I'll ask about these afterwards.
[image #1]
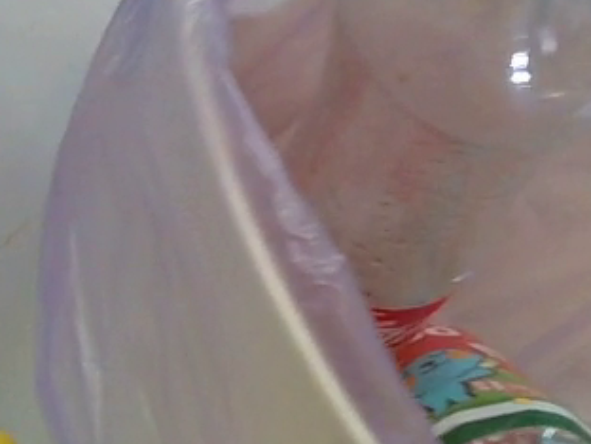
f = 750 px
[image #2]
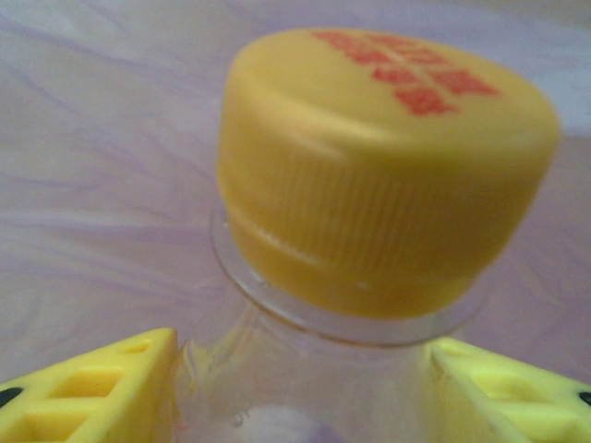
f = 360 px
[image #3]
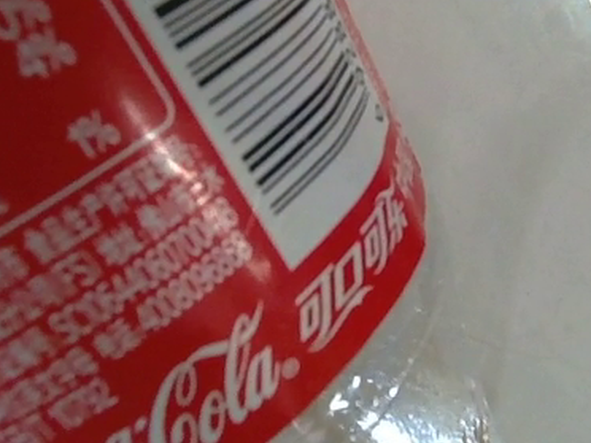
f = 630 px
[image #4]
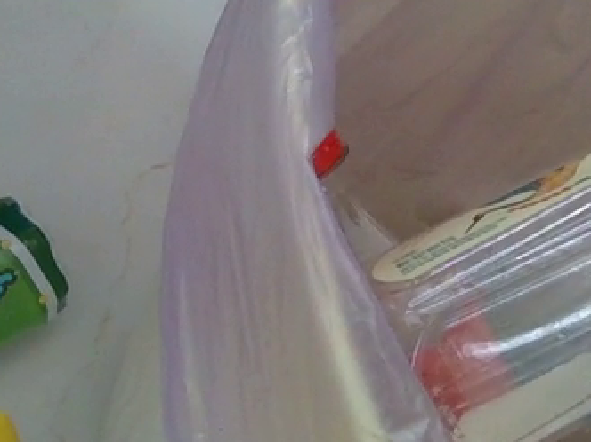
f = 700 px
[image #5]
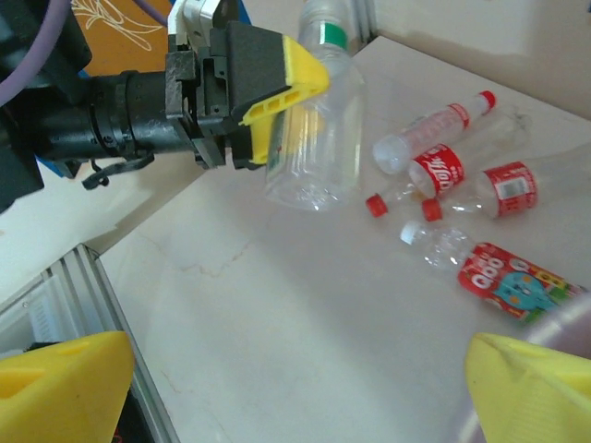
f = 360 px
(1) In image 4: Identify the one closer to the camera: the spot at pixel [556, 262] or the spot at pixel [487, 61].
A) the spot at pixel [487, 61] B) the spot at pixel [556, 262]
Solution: B
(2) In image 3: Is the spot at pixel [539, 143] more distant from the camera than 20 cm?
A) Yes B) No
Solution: B
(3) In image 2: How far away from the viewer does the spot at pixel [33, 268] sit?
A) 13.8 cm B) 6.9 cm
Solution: A
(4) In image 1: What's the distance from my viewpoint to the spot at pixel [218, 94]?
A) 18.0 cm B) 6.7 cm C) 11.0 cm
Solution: C
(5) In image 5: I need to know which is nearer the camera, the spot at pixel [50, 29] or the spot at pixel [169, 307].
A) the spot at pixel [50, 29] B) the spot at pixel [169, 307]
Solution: A
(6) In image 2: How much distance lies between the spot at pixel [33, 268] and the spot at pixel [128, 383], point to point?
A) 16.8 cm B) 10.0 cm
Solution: B
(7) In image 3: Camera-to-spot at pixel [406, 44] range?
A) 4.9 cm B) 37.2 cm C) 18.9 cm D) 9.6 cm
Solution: D
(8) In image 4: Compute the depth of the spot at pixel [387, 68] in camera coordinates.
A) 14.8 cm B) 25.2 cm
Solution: B
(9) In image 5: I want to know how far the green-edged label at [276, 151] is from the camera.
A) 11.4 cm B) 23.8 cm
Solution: B
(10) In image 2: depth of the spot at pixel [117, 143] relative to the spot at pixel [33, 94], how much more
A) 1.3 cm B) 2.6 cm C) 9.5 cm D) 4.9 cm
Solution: B
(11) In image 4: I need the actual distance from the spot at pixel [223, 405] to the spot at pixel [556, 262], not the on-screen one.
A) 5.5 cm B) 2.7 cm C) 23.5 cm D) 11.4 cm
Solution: D
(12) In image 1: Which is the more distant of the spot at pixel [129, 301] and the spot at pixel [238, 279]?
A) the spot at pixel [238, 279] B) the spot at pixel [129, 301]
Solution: B
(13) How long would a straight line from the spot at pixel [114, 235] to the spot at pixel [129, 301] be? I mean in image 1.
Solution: 1.2 cm
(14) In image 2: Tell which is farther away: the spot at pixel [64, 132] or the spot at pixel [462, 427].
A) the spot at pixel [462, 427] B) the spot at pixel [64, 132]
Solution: B
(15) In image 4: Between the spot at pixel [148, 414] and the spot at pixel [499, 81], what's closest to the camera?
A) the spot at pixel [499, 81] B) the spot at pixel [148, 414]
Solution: A
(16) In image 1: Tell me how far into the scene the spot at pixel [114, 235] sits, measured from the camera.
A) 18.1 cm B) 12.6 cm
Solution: B
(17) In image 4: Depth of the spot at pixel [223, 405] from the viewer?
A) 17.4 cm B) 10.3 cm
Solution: B
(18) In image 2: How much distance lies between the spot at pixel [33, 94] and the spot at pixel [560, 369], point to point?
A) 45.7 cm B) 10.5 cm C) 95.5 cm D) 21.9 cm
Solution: D
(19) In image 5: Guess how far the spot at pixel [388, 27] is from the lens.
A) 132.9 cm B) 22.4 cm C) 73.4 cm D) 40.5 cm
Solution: C
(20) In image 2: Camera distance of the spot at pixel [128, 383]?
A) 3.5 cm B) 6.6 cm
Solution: B
